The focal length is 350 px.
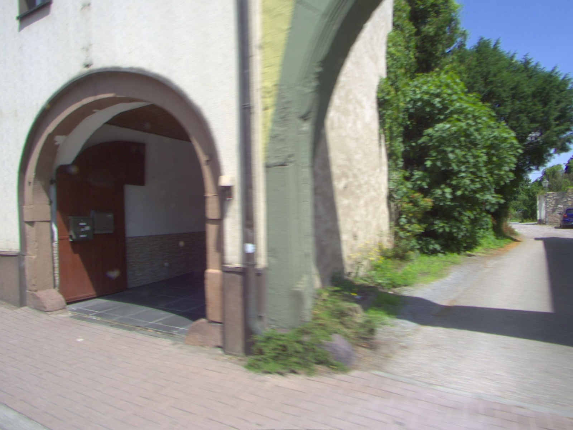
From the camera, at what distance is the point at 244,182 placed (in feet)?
11.2

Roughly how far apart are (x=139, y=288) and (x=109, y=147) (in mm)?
2780

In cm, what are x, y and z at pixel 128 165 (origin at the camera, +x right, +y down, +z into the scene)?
(-320, -97, 718)

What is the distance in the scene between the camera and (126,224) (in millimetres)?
7252

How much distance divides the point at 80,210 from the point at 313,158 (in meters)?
4.70

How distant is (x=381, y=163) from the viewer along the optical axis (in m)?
8.13

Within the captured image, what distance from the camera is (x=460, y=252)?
34.5 ft

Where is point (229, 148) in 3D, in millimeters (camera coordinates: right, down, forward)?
(-581, -644, 3587)

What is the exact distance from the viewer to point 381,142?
8009 mm

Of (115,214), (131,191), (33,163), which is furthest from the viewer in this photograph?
(131,191)

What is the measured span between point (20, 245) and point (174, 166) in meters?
3.52

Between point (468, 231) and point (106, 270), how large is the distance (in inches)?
349

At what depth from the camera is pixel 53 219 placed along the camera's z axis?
6.07m

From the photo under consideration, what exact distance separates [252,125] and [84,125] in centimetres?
367

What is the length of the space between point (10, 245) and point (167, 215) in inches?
116

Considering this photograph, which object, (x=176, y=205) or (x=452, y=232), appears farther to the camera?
(x=452, y=232)

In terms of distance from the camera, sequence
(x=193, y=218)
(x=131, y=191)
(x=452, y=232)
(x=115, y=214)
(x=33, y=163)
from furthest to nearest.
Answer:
(x=452, y=232), (x=193, y=218), (x=131, y=191), (x=115, y=214), (x=33, y=163)

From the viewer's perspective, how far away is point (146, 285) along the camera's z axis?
752 centimetres

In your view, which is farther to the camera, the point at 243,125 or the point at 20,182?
the point at 20,182

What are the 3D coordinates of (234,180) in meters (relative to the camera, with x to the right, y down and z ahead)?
(-0.53, -0.34, 3.57)

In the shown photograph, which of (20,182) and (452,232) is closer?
(20,182)

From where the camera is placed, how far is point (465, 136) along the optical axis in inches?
367

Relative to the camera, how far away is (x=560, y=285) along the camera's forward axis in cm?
610
